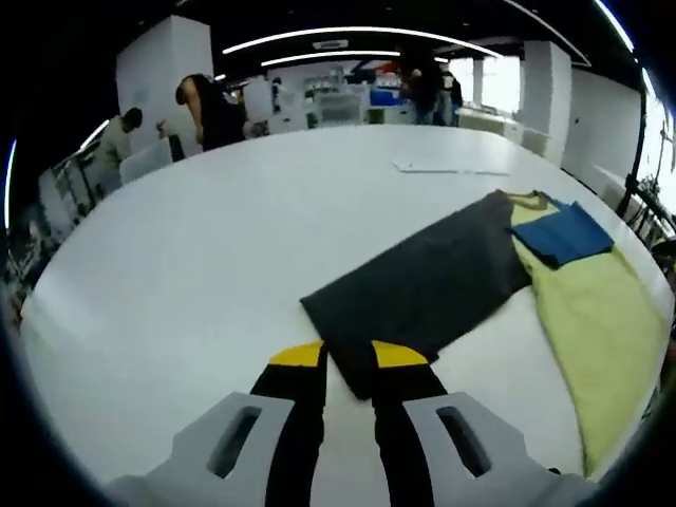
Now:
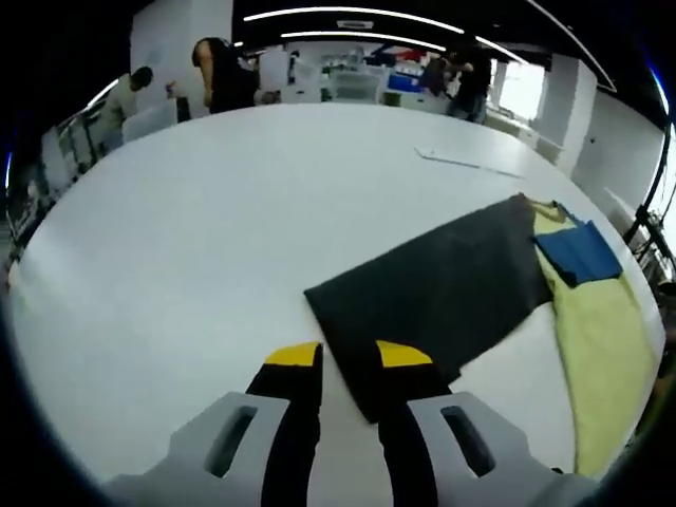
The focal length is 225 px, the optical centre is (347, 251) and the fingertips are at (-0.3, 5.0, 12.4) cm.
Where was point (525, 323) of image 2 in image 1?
[503, 308]
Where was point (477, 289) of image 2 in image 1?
[452, 284]
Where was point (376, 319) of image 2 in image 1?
[368, 319]
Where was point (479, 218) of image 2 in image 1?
[455, 220]
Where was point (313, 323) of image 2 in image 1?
[310, 328]
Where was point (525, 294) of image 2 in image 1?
[499, 282]
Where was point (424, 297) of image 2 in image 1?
[408, 296]
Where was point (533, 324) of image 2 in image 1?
[513, 308]
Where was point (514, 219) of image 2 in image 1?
[491, 215]
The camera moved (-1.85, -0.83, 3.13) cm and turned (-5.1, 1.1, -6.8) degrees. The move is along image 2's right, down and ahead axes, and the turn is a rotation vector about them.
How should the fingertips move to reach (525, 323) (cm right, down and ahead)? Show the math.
In image 1: (503, 308)
Lens distortion: too large to triangulate
Estimated depth ≈ 14.3 cm
Right of the camera ≈ 15.6 cm
Down from the camera ≈ 6.4 cm
Offset = (right, down, depth) − fingertips = (15.6, 6.4, 14.3) − (-0.3, 5.0, 12.4) = (15.9, 1.4, 1.9) cm
Is that point where the fingertips would close? no
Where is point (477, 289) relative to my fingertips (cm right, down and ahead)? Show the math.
In image 1: (452, 284)
Lens distortion: too large to triangulate
Estimated depth ≈ 16.1 cm
Right of the camera ≈ 10.8 cm
Down from the camera ≈ 3.2 cm
Offset = (right, down, depth) − fingertips = (10.8, 3.2, 16.1) − (-0.3, 5.0, 12.4) = (11.1, -1.8, 3.7) cm
Is that point where the fingertips would close? no
